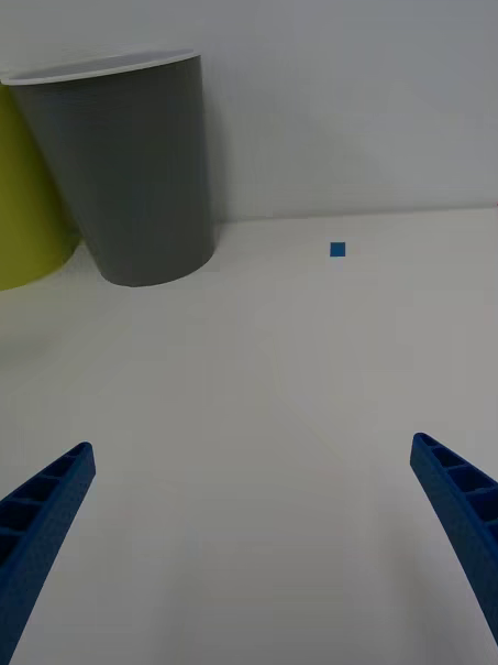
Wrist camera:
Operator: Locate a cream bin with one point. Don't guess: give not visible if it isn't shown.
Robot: not visible
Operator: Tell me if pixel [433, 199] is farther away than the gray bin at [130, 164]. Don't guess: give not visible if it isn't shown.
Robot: Yes.
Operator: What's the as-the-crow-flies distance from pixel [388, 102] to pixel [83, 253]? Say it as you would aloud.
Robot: Nineteen inches.
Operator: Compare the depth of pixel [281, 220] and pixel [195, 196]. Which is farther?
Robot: Pixel [281, 220].
